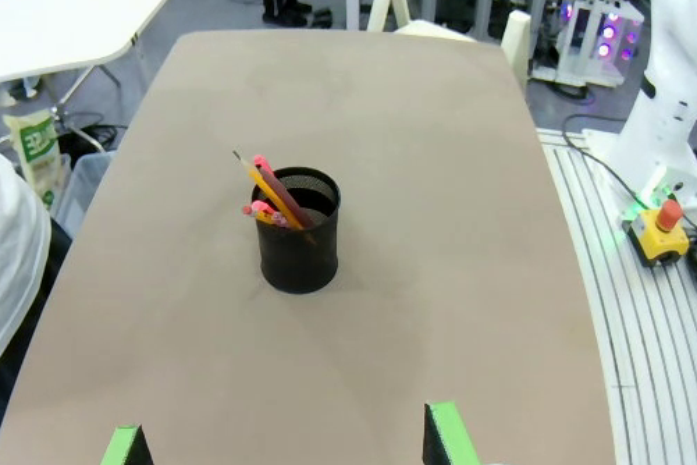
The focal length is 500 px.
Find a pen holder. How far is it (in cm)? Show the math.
Pixel: (299, 259)
Edge pixels: (294, 293), (300, 168)
Size in pixels = sqrt((300 - 294)^2 + (293 - 168)^2) = 125 px
Real size: about 12.5 cm
Depth = focal length * real size / size in pixels = 500 * 12.5 / 125 = 50.0 cm
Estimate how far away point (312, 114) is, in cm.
69.2
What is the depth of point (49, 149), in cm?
181.5
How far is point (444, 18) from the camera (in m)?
2.300
